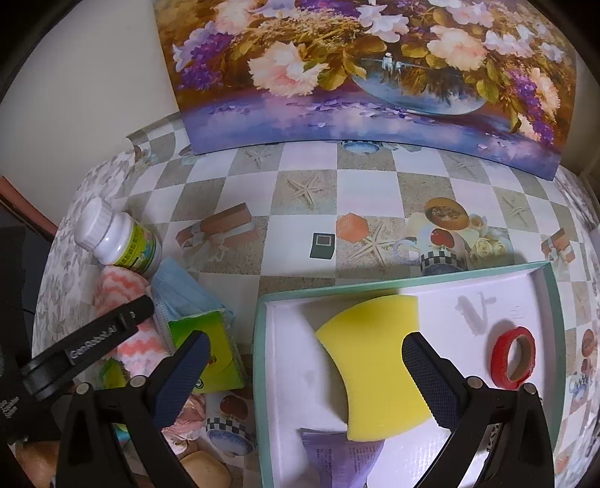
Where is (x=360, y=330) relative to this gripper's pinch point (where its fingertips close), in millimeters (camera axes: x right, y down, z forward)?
(36, 7, 13)

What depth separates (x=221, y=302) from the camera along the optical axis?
0.195 meters

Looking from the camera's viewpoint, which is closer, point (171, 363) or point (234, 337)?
point (171, 363)

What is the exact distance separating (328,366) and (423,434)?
104mm

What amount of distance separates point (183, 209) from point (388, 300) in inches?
9.77

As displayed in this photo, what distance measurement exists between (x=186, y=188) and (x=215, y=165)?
0.161 feet

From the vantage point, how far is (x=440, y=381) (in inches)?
2.62

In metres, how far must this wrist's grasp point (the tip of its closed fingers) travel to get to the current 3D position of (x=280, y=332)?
0.056

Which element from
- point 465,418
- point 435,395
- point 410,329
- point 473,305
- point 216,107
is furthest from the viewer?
point 216,107

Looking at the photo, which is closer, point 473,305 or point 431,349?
point 431,349

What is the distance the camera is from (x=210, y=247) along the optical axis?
223 mm

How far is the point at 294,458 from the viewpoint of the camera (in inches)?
5.42

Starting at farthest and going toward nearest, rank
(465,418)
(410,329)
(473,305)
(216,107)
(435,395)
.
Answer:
(216,107) → (473,305) → (410,329) → (435,395) → (465,418)

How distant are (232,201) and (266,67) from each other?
0.165 meters

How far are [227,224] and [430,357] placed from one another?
217 millimetres

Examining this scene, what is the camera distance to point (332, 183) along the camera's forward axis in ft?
0.755

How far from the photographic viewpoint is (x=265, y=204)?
9.12 inches

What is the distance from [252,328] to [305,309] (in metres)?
0.050

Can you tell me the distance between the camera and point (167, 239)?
23.8 centimetres

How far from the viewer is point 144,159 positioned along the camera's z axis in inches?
12.70

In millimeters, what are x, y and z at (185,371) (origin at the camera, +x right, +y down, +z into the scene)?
(-48, 43, 77)

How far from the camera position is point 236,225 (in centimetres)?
22.8

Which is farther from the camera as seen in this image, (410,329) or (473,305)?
(473,305)

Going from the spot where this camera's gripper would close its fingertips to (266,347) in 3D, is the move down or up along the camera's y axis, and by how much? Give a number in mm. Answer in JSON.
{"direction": "down", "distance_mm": 28}

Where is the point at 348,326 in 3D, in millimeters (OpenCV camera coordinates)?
(29, 40, 145)

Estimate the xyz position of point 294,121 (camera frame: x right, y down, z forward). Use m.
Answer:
(-0.012, -0.173, 0.239)

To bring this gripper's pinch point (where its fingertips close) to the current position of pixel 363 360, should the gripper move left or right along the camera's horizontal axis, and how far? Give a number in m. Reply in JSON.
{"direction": "right", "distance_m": 0.037}
